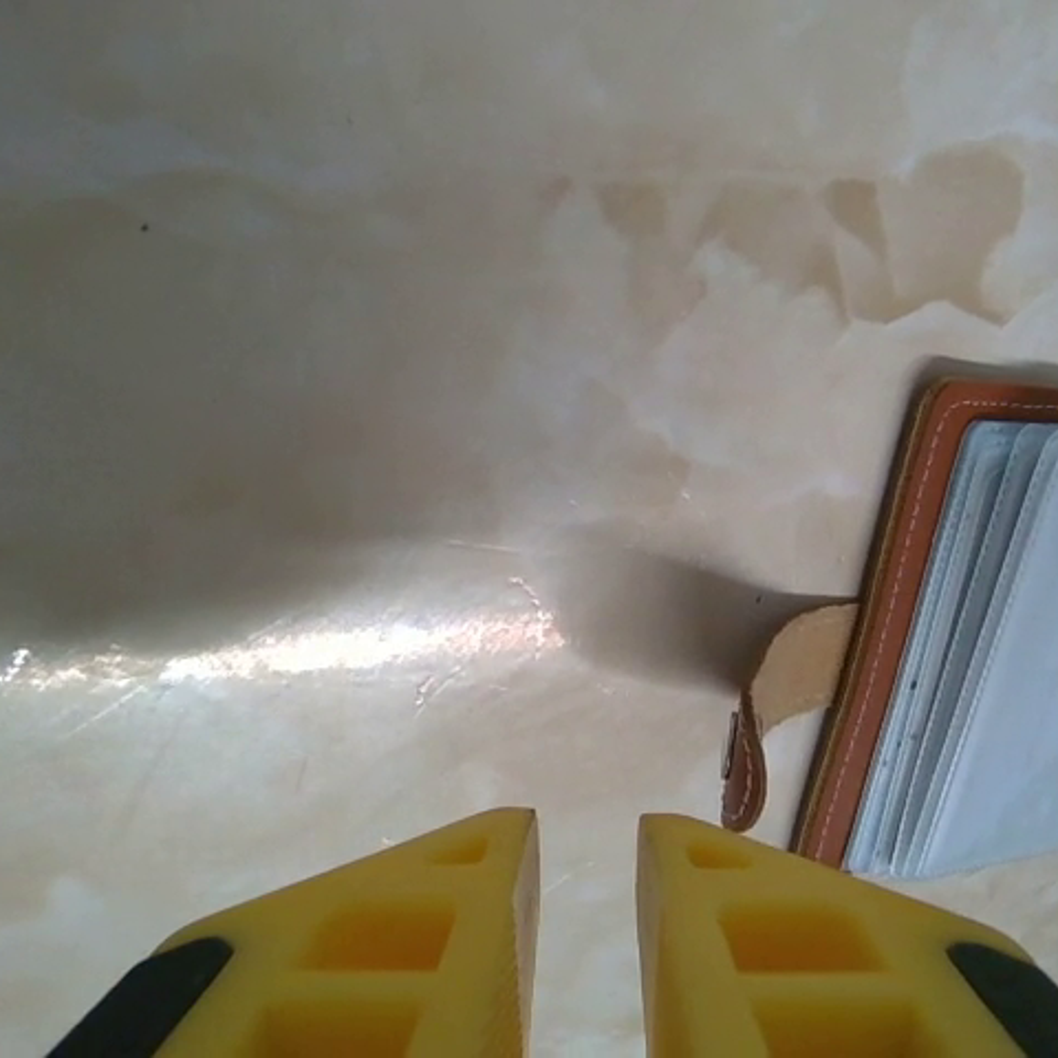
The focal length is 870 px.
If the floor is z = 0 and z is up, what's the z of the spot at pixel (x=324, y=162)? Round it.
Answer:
0 centimetres
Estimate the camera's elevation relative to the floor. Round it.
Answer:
11 centimetres
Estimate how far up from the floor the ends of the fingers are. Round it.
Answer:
4 centimetres
